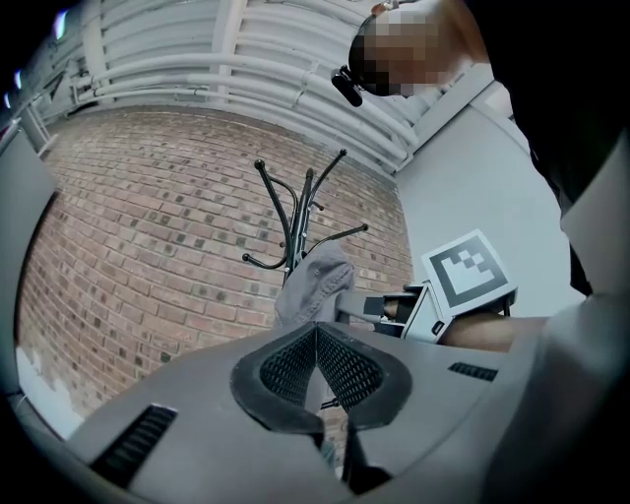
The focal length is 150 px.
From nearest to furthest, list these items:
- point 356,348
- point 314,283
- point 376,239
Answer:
point 356,348 → point 314,283 → point 376,239

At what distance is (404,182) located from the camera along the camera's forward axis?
4.280 feet

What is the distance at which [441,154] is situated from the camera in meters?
0.951

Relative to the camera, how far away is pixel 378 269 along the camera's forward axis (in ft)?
2.794

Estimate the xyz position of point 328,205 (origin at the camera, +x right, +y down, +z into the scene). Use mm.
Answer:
(77, -271, 862)

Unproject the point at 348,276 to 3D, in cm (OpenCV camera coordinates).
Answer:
(5.2, 4.0, 22.4)

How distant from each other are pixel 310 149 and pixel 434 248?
46.62 inches

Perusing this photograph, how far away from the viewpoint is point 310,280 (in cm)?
20.2

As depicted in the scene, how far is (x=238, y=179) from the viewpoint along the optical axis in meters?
0.677

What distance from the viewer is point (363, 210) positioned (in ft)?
3.243

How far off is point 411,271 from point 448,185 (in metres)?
0.750

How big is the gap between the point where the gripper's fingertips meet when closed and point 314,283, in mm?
94

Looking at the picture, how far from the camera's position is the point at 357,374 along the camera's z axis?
0.063 meters

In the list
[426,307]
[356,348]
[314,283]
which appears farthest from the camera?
[314,283]

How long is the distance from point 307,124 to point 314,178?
0.579 metres

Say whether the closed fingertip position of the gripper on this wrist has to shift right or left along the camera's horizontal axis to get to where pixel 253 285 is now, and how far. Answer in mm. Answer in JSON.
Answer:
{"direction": "left", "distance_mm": 252}

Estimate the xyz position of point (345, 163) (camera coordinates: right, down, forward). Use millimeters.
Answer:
(246, -720, 1117)

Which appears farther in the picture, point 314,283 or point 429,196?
point 429,196

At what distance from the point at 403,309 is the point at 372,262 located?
29.92 inches

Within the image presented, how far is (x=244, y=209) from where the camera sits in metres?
0.641

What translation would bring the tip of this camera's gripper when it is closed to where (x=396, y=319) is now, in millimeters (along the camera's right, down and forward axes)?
(76, 19, 26)

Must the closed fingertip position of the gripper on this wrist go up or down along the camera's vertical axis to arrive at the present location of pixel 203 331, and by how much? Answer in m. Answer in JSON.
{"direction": "down", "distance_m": 0.238}

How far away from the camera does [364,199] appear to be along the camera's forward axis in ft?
3.410

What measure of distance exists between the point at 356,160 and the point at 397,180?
52.6 centimetres

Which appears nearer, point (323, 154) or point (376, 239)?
point (376, 239)

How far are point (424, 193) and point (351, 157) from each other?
0.720 meters

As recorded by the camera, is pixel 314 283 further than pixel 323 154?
No
